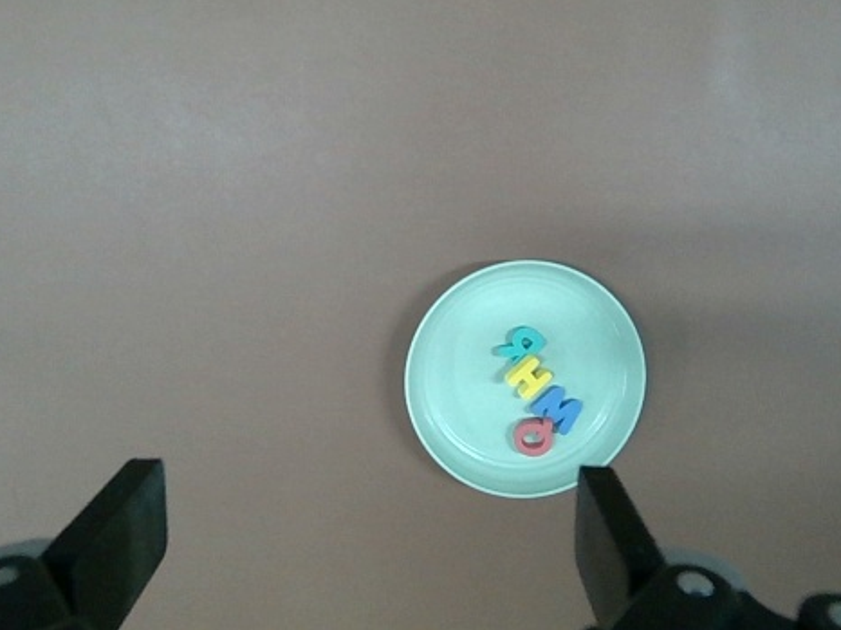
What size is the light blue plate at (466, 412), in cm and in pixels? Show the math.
True size ≈ 19.9 cm
Edge pixels: (440, 463), (608, 295)
Apparent size = √((608 − 440)² + (463 − 295)²) = 238 px
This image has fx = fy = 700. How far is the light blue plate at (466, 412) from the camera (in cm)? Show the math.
Distance = focal length × true size ÷ apparent size = 700 × 19.9 ÷ 238 = 58.5 cm
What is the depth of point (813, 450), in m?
0.614
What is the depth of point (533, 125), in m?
0.584
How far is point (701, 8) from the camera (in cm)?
58.2
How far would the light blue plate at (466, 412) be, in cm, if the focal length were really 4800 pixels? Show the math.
Distance = focal length × true size ÷ apparent size = 4800 × 19.9 ÷ 238 = 401.3 cm
